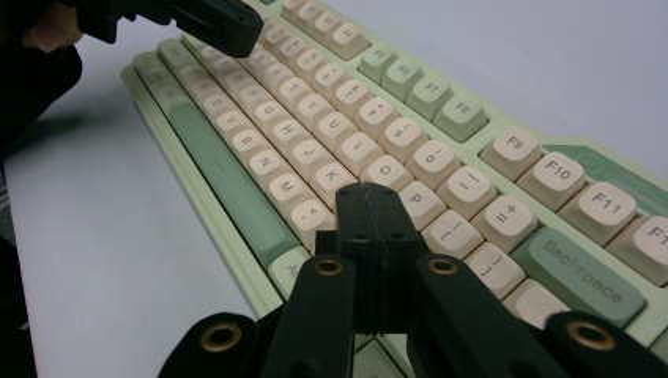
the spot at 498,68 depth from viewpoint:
22.0 cm.
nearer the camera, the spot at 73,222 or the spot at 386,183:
The spot at 386,183.
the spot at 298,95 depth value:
18.5 cm.
